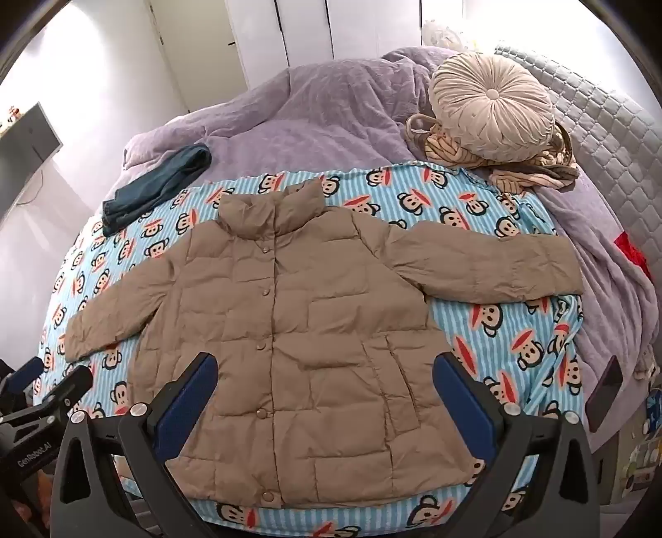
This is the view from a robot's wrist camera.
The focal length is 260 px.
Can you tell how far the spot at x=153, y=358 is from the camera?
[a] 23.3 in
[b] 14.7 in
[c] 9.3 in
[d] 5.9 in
b
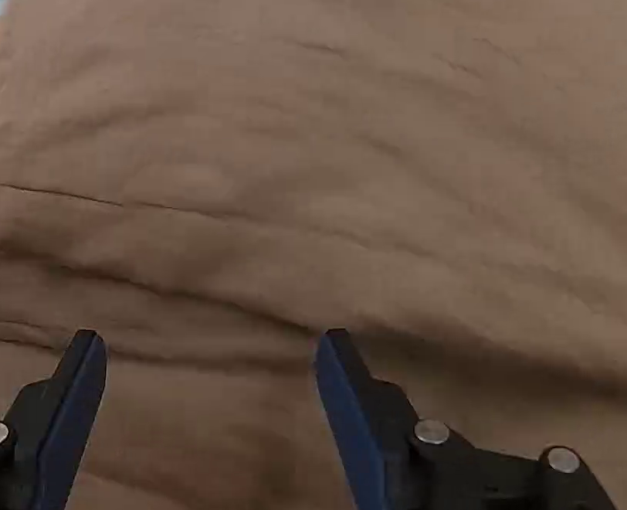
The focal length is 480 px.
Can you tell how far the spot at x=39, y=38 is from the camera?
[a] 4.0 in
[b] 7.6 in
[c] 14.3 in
b
